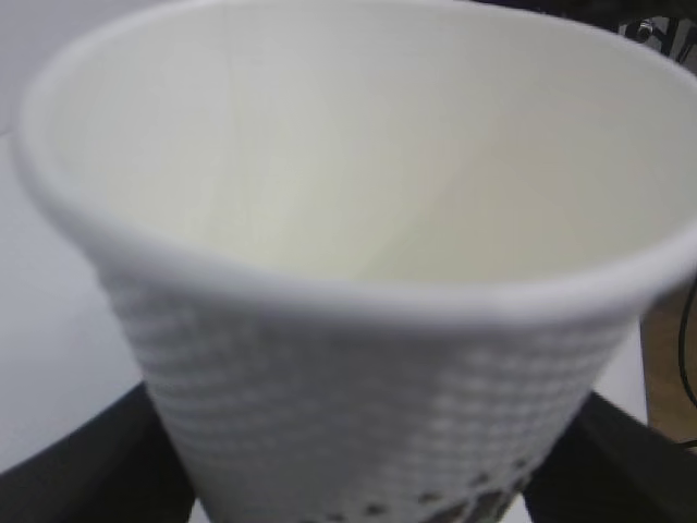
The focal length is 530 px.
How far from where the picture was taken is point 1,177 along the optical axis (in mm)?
459

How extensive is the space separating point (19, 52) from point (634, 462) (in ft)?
1.998

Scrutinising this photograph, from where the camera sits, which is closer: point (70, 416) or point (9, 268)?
point (70, 416)

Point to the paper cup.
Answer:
(359, 274)

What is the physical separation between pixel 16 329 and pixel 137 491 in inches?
11.50

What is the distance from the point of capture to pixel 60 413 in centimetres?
27.3

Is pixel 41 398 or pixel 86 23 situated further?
pixel 86 23

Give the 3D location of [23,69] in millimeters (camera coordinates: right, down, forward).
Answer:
(-317, -170, 526)

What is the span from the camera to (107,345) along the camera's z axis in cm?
31.0

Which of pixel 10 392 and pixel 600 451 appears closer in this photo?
pixel 600 451

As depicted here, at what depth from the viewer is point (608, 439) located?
0.075 m

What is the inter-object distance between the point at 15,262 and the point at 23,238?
0.093ft

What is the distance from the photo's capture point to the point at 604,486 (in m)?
0.073

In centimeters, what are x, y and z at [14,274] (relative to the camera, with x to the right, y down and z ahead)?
(-22.2, 2.0, 35.9)

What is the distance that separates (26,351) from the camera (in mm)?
305

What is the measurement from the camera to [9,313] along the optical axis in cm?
33.0

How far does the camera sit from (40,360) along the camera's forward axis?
0.986 ft
